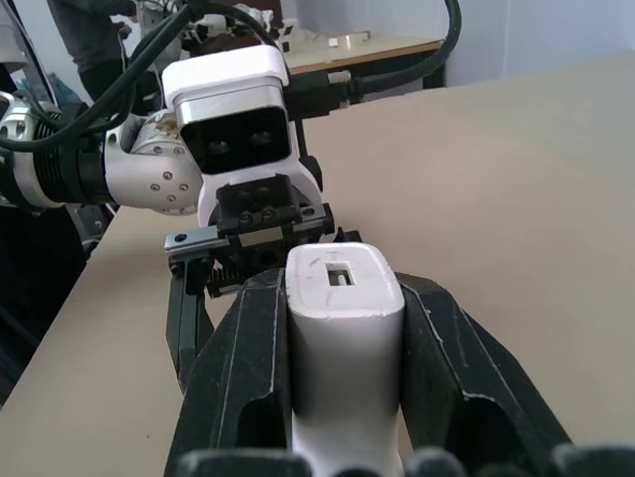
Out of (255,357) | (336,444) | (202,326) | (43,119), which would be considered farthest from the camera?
(43,119)

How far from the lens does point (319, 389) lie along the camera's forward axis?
79 mm

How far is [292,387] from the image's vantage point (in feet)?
0.27

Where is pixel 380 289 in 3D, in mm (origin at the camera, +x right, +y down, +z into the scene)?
(12, 10, 79)

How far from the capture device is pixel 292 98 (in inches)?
6.85

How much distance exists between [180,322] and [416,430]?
0.11 m

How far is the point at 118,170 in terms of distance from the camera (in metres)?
0.26

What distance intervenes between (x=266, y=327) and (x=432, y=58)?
162mm

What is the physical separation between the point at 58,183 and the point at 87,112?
0.331ft

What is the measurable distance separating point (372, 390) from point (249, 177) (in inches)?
5.12

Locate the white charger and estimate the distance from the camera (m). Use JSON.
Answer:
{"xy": [340, 342], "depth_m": 0.074}

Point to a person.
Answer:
[88, 18]

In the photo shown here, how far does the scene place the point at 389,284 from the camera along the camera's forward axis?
8.1 cm

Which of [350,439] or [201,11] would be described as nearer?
[350,439]

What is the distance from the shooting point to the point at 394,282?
8.2cm

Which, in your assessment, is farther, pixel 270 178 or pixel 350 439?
pixel 270 178

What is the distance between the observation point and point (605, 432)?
157 mm

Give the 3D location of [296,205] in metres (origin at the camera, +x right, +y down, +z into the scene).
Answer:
(-0.009, -0.014, 0.179)

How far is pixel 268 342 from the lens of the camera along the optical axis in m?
0.06
